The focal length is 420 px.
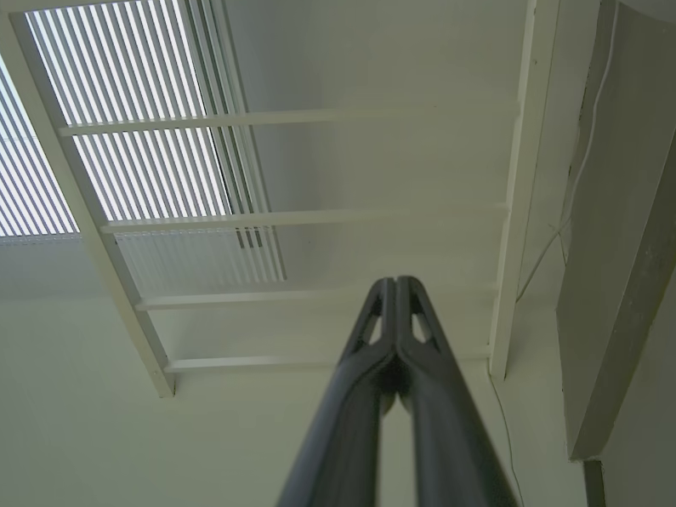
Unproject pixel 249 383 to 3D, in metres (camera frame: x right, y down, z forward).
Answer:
(-0.211, 0.317, 1.040)

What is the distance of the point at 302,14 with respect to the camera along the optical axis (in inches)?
32.02

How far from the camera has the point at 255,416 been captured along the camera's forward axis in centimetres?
101.7

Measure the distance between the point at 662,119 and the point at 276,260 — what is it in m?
0.80

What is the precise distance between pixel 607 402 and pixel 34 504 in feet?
4.33

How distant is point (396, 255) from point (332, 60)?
47.3 cm

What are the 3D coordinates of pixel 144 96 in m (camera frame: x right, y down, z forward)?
(-0.340, -0.278, 0.772)

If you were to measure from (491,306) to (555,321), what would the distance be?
0.16m

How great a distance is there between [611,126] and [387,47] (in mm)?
451

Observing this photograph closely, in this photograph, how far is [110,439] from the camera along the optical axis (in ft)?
3.43

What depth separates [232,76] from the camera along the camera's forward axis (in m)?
0.75

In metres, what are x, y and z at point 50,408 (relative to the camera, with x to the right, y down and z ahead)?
(-0.710, 0.386, 1.092)

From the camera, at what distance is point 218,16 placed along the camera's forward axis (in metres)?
0.70

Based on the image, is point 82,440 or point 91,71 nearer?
point 91,71

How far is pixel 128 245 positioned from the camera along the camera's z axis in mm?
1017

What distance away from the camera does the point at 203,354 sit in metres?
1.06

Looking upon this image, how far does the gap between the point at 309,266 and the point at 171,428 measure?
0.51 m

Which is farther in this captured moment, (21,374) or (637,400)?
(21,374)

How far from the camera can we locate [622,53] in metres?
0.63

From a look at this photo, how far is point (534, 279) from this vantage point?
0.97 metres
